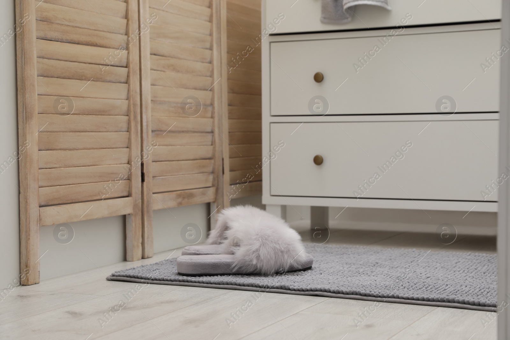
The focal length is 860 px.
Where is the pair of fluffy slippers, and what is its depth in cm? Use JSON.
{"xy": [246, 246], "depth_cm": 172.8}
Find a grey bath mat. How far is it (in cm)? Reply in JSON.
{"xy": [361, 278], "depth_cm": 171.5}
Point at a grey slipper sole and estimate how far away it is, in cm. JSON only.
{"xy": [223, 265], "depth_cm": 174.6}
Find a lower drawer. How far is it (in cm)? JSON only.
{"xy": [386, 159], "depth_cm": 205.0}
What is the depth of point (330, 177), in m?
2.111
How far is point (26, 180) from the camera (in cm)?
170.3
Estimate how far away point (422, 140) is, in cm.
202.5
